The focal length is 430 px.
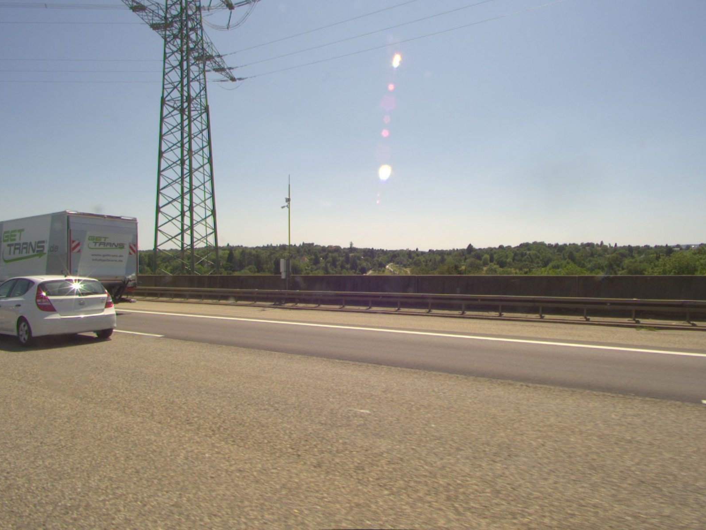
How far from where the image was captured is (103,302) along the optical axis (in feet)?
32.8

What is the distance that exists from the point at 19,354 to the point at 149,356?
2.48 meters

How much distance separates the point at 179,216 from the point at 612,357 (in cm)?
6217

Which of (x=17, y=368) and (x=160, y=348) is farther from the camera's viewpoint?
(x=160, y=348)

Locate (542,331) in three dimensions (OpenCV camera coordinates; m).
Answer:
(5.14, 1.75, 11.60)

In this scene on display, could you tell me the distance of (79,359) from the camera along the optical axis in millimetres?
7870

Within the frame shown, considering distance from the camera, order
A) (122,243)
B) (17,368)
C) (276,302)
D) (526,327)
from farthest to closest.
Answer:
(276,302)
(122,243)
(526,327)
(17,368)

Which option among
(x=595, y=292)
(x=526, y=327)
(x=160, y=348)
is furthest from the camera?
(x=595, y=292)

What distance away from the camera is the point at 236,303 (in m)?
21.7

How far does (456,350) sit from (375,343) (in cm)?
178

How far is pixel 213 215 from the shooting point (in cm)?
6660

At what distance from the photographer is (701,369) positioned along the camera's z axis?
680 cm

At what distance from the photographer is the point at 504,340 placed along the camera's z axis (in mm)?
10421

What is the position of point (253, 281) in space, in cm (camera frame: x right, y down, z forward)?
(-517, 84, 2286)

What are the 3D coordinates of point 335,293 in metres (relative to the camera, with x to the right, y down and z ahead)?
(-0.76, 1.19, 18.52)

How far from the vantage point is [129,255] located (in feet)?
56.8

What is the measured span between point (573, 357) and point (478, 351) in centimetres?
171

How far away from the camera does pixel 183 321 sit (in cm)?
1429

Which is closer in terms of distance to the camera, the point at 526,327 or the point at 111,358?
the point at 111,358

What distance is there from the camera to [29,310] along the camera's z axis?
9.22 meters

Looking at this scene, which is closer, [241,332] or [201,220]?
[241,332]

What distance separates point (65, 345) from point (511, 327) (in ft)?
37.7

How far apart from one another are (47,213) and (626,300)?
1998 cm
